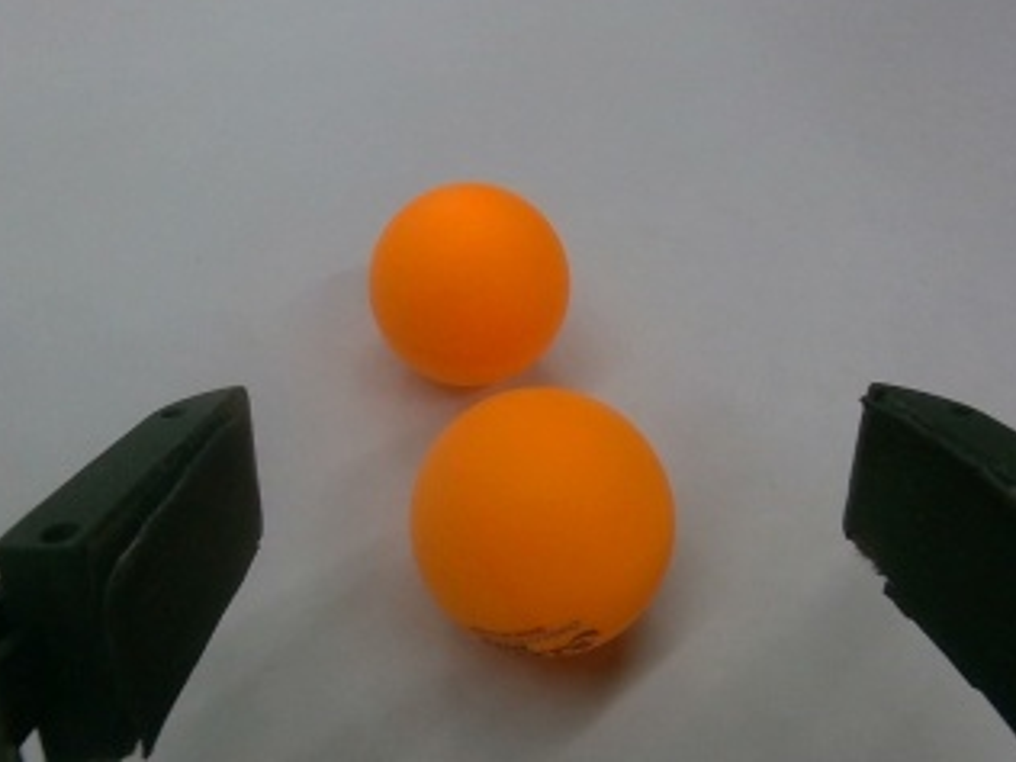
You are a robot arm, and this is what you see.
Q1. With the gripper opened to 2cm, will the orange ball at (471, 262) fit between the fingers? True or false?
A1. False

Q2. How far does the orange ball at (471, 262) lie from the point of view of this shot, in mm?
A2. Approx. 125mm

